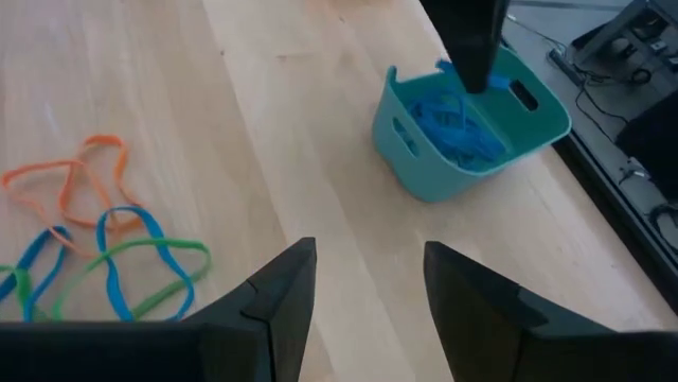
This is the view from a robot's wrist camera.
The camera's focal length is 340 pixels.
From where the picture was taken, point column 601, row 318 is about 27 centimetres away.
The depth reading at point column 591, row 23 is 262 centimetres.
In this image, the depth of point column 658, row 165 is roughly 187 centimetres.
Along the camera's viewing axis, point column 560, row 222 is 31 centimetres out.
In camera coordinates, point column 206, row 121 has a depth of 25 centimetres.
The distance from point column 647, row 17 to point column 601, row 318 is 264 centimetres.
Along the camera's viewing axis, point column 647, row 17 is 202 centimetres out.
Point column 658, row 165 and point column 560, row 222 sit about 221 centimetres from each other.
